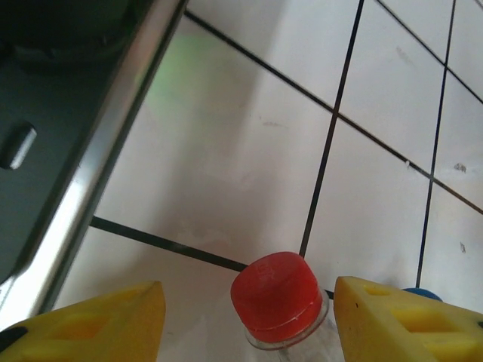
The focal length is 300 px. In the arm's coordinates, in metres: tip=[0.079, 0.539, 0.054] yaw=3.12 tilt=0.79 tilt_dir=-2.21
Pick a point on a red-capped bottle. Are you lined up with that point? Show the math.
Red-capped bottle: pixel (281, 303)
Where the gripper would land, going straight down: (247, 294)
Error right in the picture: about 0.008 m
Error up in the picture: about -0.003 m
Picture right, in the arm's axes = (cos(yaw), sin(yaw)) = (cos(3.12), sin(3.12)) = (-1.000, 0.022)
Picture up, in the arm's axes = (-sin(yaw), cos(yaw)) = (-0.022, -1.000)
Move = error right * picture right + error up * picture up = 0.008 * (-1.000, 0.022) + (-0.003) * (-0.022, -1.000) = (-0.008, 0.003) m
Goal = tip + move = (0.079, 0.539) + (-0.008, 0.003) = (0.071, 0.542) m
Distance to move = sqrt((-0.008)^2 + 0.003^2) = 0.009 m
Lined up (within 0.02 m)? 0.009 < 0.02, so yes
